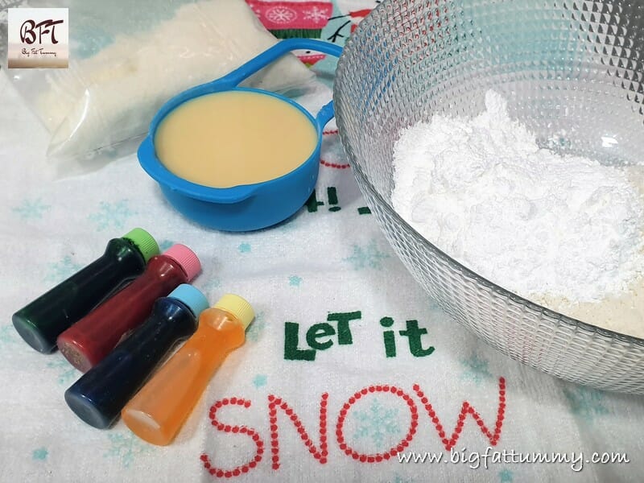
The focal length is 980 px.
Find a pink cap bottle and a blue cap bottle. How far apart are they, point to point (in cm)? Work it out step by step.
Pink cap bottle: pixel (127, 308), depth: about 37.4 cm
Blue cap bottle: pixel (136, 357), depth: about 35.7 cm
Gap across the image: about 1.8 cm
Depth gap = 37.4 - 35.7 = 1.7 cm
Straight-line distance = sqrt(gap across the image^2 + depth gap^2) = sqrt(1.8^2 + 1.7^2) = 2.5 cm
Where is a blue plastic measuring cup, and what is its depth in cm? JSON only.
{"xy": [241, 196], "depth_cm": 39.3}
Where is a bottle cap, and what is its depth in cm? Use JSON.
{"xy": [191, 298], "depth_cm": 37.5}
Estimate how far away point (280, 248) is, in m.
0.42
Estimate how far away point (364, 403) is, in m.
0.36
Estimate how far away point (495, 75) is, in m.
0.43
